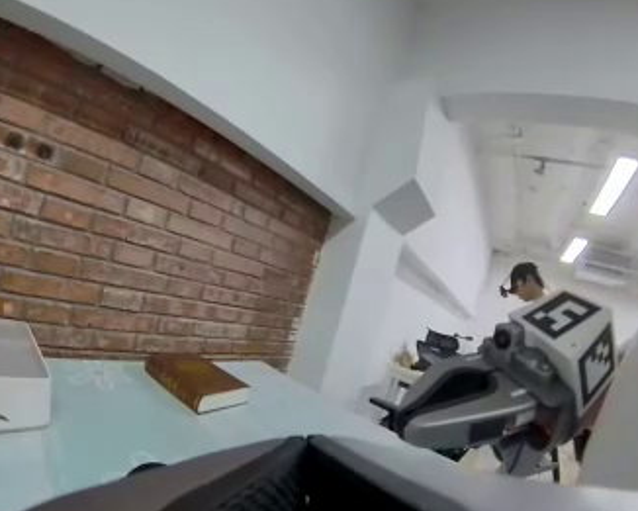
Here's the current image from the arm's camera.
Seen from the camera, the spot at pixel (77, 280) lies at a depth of five hundred seventy-seven millimetres.
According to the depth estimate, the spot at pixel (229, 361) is nine hundred eighty-eight millimetres from the camera.
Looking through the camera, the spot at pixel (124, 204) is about six hundred fifty-six millimetres away.
